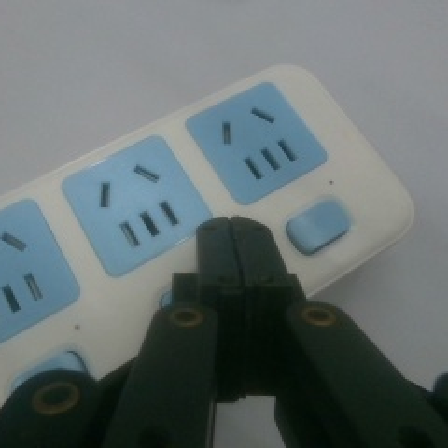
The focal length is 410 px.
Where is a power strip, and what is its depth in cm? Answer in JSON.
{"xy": [21, 292], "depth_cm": 10.7}
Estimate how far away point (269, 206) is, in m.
0.12
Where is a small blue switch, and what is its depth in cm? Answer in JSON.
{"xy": [318, 224], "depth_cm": 11.6}
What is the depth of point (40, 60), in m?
0.17
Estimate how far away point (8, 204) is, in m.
0.12
